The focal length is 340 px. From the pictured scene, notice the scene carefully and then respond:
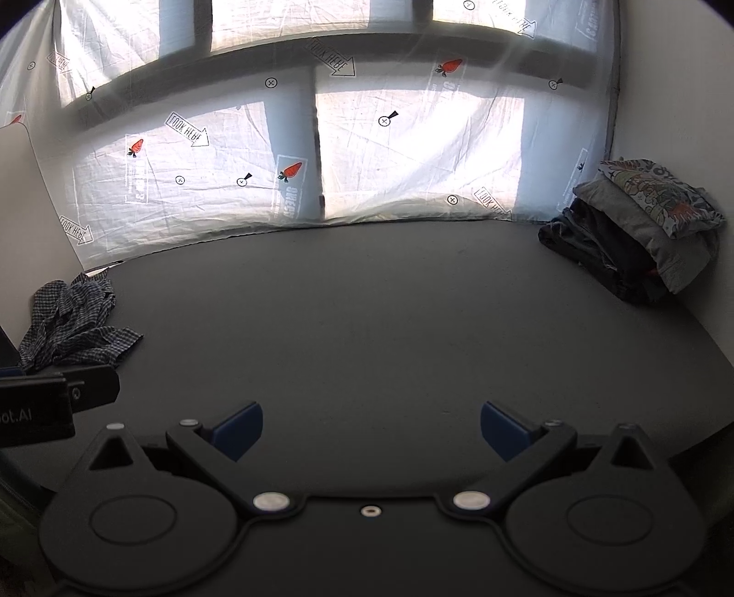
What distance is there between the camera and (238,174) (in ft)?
2.660

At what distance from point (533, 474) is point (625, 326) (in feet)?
2.195

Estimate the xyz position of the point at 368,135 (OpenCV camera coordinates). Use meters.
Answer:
(-0.015, -0.459, 0.770)

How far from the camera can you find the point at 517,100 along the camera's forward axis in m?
0.710

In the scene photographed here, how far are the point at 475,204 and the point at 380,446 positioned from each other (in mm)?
772

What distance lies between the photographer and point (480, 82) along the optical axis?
2.232ft

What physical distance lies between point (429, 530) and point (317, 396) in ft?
1.404

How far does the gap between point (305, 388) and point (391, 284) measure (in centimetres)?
29.4

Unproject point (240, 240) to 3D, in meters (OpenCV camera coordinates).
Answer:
(-0.370, -0.217, 0.879)

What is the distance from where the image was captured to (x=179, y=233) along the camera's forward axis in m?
0.886

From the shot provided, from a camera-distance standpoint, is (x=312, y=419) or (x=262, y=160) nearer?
(x=312, y=419)

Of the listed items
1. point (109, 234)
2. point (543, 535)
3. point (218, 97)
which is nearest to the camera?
point (543, 535)

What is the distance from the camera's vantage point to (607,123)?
719 millimetres

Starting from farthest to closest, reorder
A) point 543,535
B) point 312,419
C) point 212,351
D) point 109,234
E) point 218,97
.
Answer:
point 109,234, point 218,97, point 212,351, point 312,419, point 543,535

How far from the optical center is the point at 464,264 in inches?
28.71

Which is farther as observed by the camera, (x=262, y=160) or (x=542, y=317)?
(x=262, y=160)

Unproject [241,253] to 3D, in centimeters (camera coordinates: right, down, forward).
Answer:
(-33.5, -16.5, 80.8)

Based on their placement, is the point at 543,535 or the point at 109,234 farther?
the point at 109,234

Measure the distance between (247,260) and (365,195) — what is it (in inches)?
13.92

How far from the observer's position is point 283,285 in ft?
2.242

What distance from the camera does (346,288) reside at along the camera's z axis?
0.669 m

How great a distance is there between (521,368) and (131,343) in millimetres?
697

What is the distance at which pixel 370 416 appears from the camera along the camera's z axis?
0.432 m
